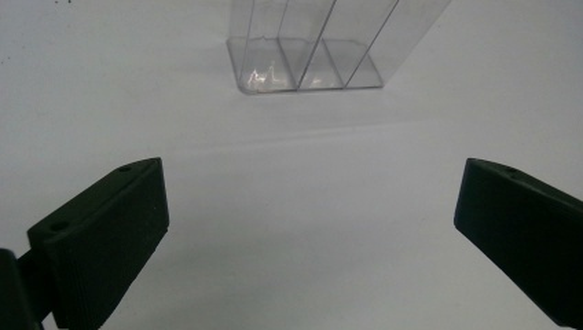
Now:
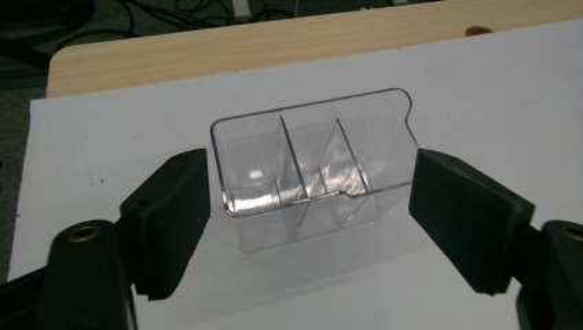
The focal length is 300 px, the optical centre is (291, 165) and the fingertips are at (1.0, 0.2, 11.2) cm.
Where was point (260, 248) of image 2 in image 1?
[261, 90]
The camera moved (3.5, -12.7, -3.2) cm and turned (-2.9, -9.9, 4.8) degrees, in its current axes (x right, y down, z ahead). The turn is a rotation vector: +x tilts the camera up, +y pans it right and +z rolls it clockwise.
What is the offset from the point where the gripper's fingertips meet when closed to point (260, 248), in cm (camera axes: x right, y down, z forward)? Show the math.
Match in image 1: (261, 90)
Lens distortion: small
Corrected for the turn = (261, 90) rotated by (2.9, 9.9, -4.8) degrees = (306, 75)
Disparity in y = 75 - 248 = -173 px
Pixels from centre = 75 - 165 = -90 px
Depth = (focal length * move down - pixels from centre * move ahead) / disparity = (300 * (-12.7) - (-90) * (-3.2)) / (-173) = (-3810 - 288) / (-173) = -4098 / (-173) = 23.7 cm
Right of the camera = (x - centre x) * depth / focal length = (260 - 291) * 23.7 / 300 = -2.4 cm
Down from the camera = (y - centre y) * depth / focal length = (248 - 165) * 23.7 / 300 = 6.6 cm
From the fingertips = (right, down, depth) - fingertips = (-2.4, 6.6, 23.7) - (1.0, 0.2, 11.2) = (-3.4, 6.4, 12.5) cm
Between the fingers? no
